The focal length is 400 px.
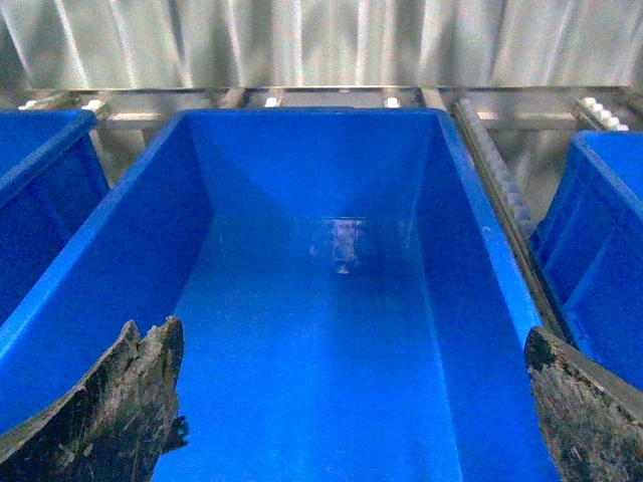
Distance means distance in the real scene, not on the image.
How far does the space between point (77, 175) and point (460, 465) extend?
0.571m

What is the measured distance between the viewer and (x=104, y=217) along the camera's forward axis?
36.6 centimetres

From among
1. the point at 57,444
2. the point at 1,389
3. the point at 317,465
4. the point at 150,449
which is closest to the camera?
the point at 57,444

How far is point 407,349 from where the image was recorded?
45.2cm

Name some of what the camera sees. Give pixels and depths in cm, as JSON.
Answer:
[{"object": "box", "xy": [481, 231], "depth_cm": 34.1}]

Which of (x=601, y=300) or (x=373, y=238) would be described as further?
(x=373, y=238)

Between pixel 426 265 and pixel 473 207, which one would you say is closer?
pixel 473 207

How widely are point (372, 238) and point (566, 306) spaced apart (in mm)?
269

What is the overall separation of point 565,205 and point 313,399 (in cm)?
36.1

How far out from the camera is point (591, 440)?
0.256ft

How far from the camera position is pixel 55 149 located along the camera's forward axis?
1.608 ft

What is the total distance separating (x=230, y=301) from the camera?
510mm

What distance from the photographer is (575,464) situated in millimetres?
83

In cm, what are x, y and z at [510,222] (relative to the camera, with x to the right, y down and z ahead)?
(26.3, -3.3, 55.5)

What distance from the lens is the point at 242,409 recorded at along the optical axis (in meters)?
0.396

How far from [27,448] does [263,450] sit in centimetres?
34.1

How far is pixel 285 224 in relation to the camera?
642mm

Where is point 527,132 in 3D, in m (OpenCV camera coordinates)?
(0.482, -0.267, 0.930)
